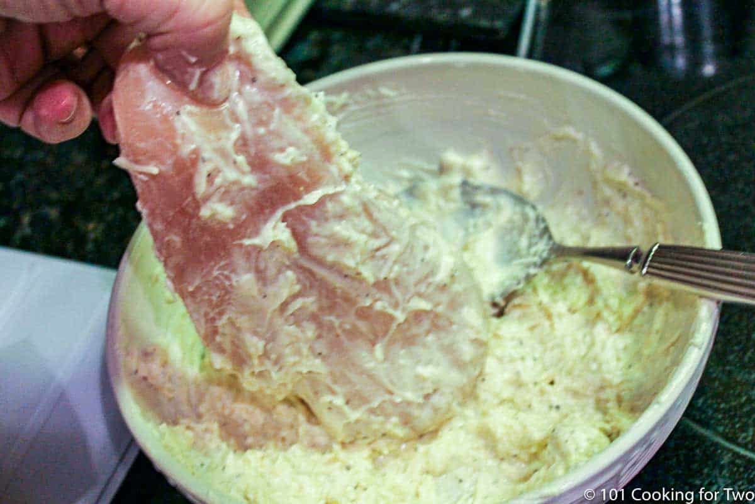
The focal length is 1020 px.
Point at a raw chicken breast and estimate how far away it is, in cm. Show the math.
Pixel: (298, 249)
Endpoints: (132, 49), (440, 421)
Size in pixels = √((440 − 132)² + (421 − 49)²) = 483 px
Physical size ≈ 15.5 cm
Depth = focal length × physical size / size in pixels = 1020 × 15.5 / 483 = 32.7 cm
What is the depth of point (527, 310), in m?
0.380
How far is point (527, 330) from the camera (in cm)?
37.4
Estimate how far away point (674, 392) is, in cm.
29.5
